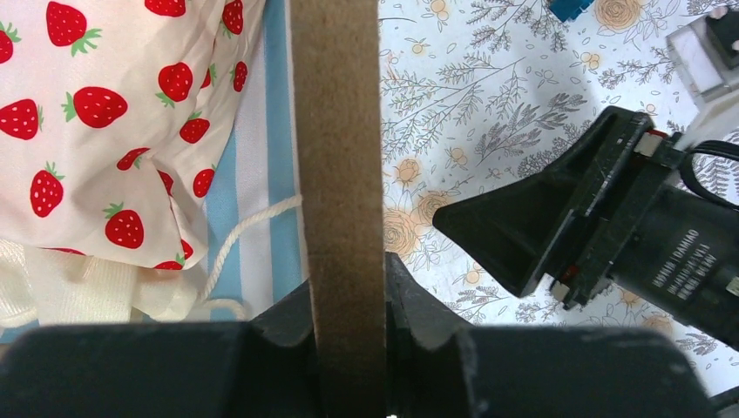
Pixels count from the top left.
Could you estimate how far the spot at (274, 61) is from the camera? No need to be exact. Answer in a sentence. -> Looking through the camera, the spot at (274, 61) is about 314 mm away.
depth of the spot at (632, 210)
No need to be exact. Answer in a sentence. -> Along the camera's viewing axis, the spot at (632, 210) is 169 mm out.
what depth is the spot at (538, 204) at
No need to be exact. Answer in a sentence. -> The spot at (538, 204) appears at a camera distance of 200 mm.
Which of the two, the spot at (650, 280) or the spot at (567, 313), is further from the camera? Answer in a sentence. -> Depth comparison of the spot at (650, 280) and the spot at (567, 313): the farther is the spot at (567, 313).
